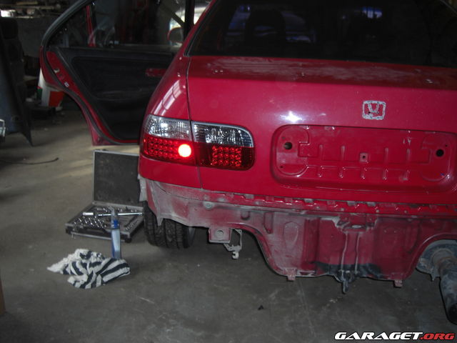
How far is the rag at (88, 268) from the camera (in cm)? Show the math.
Edge pixels: (47, 267), (130, 272)
Actual size ≈ 39.2 cm
Apparent size = sqrt((130 - 47)^2 + (272 - 267)^2) = 83 px
Focal length ≈ 500 px
Depth = focal length * actual size / apparent size = 500 * 39.2 / 83 = 236.1 cm
